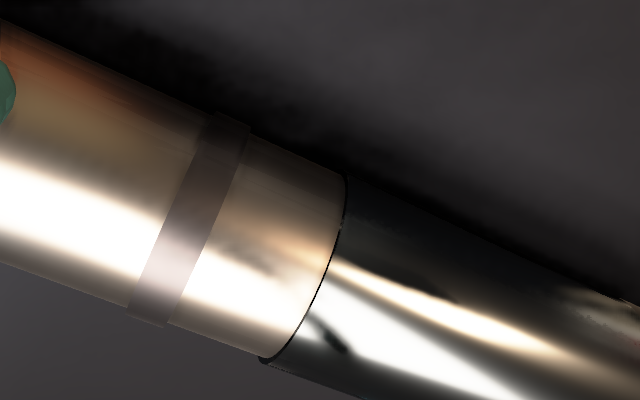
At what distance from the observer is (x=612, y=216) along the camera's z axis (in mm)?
325

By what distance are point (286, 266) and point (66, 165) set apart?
0.09m

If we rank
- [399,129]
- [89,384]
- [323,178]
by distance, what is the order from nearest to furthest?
[323,178] → [399,129] → [89,384]

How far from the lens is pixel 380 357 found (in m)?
0.24

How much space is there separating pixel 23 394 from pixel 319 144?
30.3 centimetres

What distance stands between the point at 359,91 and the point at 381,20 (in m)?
0.04

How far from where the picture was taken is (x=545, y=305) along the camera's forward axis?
0.26 metres

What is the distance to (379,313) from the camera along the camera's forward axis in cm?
23.1

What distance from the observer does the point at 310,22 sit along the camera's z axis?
0.27m

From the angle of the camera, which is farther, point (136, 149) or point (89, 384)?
point (89, 384)

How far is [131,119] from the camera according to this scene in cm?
21.8

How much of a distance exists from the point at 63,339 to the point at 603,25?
0.39m

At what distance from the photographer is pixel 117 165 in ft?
0.69

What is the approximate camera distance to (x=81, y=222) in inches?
8.17

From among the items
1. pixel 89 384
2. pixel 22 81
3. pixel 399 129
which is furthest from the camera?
pixel 89 384

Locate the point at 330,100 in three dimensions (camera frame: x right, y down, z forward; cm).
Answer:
(0.6, -5.4, 28.9)

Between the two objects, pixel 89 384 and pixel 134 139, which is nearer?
pixel 134 139

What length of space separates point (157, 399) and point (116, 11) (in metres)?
0.28

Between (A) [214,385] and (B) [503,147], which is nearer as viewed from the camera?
(B) [503,147]

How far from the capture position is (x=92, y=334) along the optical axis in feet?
1.23

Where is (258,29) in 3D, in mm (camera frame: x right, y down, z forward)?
(-31, -86, 271)

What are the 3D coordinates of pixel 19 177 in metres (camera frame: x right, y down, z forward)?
(-0.113, -0.008, 0.201)

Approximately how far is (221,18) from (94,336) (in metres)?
0.24
